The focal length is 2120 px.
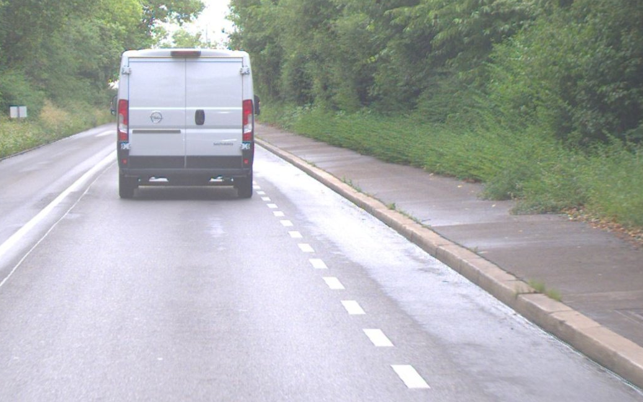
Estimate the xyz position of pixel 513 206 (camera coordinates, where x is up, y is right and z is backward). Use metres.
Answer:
(-0.07, 2.38, -26.58)

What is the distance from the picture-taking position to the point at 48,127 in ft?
252

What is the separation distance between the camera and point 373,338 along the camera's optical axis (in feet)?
48.0

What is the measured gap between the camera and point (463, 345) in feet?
45.9

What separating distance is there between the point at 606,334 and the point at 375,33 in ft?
125

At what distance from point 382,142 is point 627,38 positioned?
2030 centimetres

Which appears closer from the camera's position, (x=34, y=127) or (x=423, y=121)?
(x=423, y=121)

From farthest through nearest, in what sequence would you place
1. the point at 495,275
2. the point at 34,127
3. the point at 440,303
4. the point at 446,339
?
the point at 34,127, the point at 495,275, the point at 440,303, the point at 446,339

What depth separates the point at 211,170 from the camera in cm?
3049

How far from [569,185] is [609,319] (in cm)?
1061

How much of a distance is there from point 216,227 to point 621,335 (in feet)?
40.2

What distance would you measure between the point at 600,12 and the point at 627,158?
3376 mm

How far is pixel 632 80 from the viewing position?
26768 millimetres

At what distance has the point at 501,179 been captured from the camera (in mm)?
30186

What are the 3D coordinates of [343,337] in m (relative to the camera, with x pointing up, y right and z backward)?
(-0.92, 0.15, -14.42)

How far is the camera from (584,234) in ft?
71.2

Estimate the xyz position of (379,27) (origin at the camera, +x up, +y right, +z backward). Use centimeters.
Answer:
(418, 142, -5154)

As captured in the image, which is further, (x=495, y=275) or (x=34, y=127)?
(x=34, y=127)

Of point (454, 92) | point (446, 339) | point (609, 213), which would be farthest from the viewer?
point (454, 92)

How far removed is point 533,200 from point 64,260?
869cm

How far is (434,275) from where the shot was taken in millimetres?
19112

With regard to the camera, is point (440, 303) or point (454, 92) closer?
point (440, 303)

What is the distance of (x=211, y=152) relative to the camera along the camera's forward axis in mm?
30547
